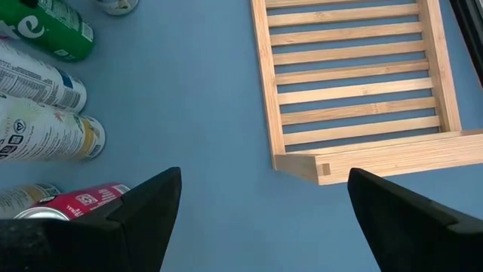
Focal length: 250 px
The jaws are nearer to one of the red can located at (66, 206) and the green aluminium Sprite can located at (42, 22), namely the red can.
